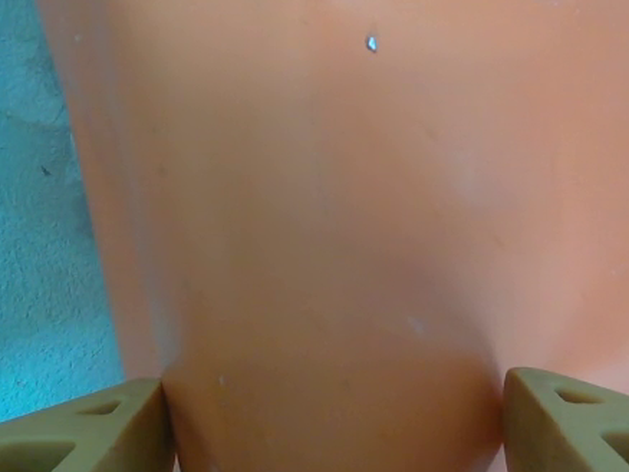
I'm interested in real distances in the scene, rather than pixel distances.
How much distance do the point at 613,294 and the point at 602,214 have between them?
16mm

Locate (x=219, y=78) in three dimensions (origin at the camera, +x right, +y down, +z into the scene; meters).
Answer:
(-0.011, -0.019, 0.066)

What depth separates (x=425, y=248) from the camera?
0.260 ft

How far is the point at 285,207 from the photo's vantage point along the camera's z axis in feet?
0.23

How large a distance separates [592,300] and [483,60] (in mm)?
50

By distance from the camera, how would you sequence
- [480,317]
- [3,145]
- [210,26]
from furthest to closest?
1. [3,145]
2. [480,317]
3. [210,26]

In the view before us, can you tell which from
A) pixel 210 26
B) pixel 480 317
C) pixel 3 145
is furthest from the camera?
pixel 3 145

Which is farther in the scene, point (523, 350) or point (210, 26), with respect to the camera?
point (523, 350)

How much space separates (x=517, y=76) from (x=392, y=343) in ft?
0.15

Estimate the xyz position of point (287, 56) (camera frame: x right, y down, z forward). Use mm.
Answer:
(-3, -22, 68)

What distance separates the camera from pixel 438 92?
3.12 inches

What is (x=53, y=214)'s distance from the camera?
11.8 cm

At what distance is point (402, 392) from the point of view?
79mm

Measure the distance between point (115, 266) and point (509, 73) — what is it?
0.09m

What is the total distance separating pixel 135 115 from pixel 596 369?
0.09 metres

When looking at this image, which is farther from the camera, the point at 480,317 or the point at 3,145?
the point at 3,145

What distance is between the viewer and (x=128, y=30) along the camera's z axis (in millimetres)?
66

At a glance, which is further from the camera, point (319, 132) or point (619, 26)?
point (619, 26)

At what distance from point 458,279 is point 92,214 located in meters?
0.08

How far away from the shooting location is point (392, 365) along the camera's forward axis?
7.8 cm

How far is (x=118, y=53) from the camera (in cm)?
6.8

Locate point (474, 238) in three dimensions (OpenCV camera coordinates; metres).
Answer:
(0.024, 0.000, 0.084)

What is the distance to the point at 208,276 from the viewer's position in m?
0.07
